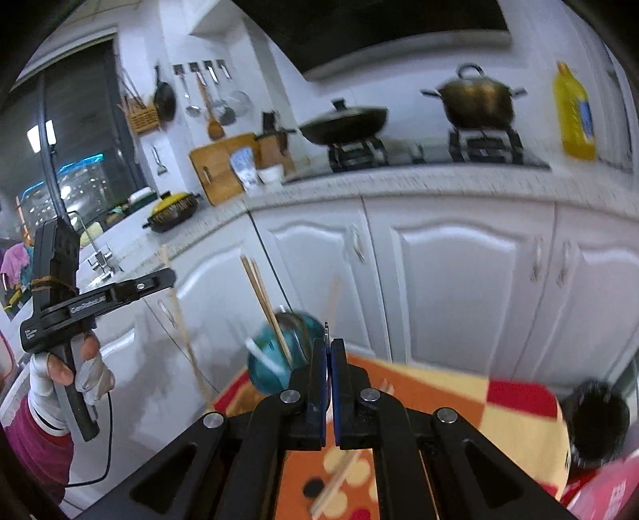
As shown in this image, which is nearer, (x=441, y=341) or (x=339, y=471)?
(x=339, y=471)

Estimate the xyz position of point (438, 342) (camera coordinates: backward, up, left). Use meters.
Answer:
(-0.686, -0.181, -0.360)

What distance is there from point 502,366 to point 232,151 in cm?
137.0

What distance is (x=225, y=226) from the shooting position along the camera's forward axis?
764mm

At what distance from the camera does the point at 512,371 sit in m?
0.558

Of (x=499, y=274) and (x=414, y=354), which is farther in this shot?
(x=414, y=354)

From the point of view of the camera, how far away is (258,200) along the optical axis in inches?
29.06

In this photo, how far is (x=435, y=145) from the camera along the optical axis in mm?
794

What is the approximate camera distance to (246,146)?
1.025m

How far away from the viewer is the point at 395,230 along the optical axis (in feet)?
1.840

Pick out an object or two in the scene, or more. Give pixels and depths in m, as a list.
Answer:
- teal-lined cup (280, 356): 0.365 m

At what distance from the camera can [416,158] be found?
0.515 meters

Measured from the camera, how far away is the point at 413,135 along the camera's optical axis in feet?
2.773

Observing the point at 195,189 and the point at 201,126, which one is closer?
the point at 201,126

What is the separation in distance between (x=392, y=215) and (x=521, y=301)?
1.258ft

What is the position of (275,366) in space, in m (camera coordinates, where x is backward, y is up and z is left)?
(-0.351, -0.123, 0.070)

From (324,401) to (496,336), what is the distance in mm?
673

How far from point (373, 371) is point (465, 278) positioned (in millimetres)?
322
